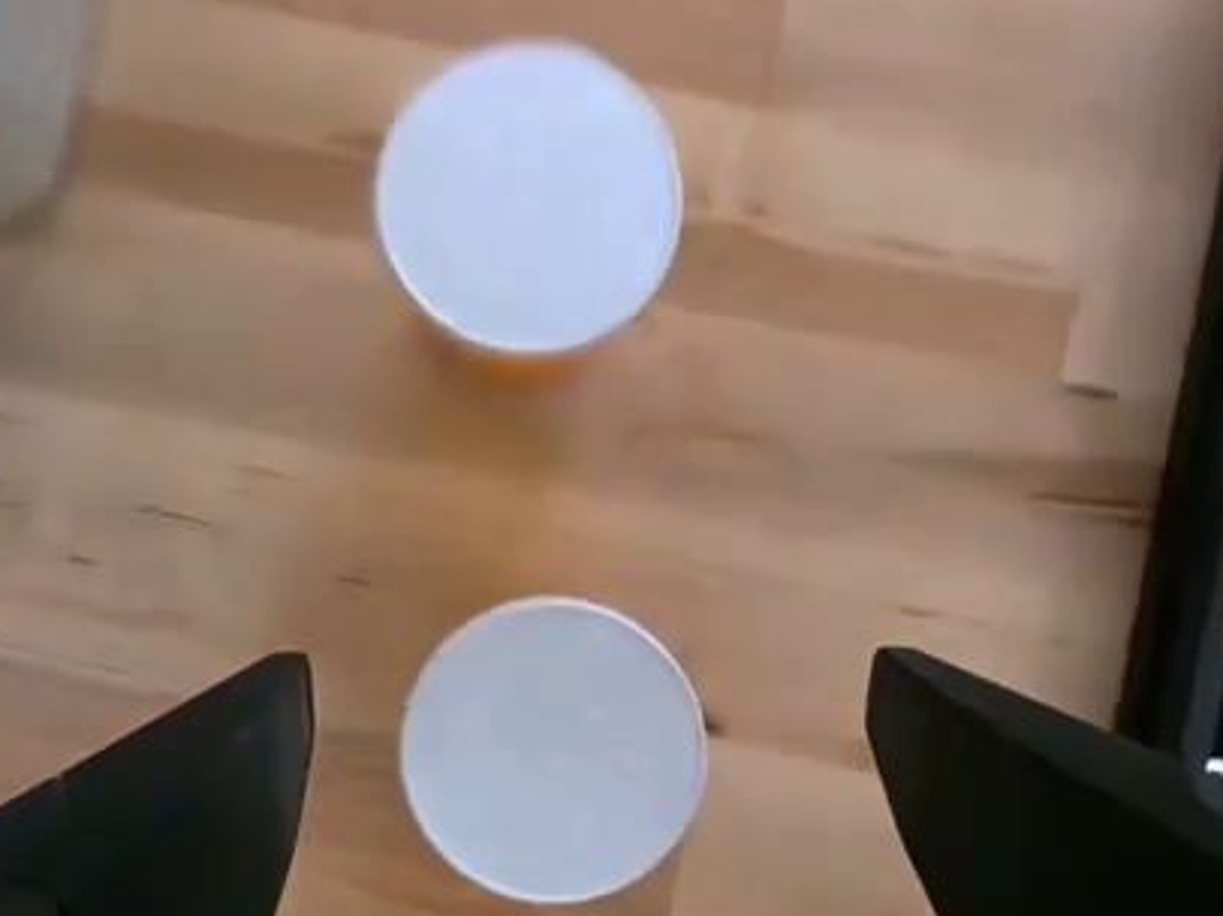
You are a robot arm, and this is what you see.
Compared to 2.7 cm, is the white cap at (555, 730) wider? Yes
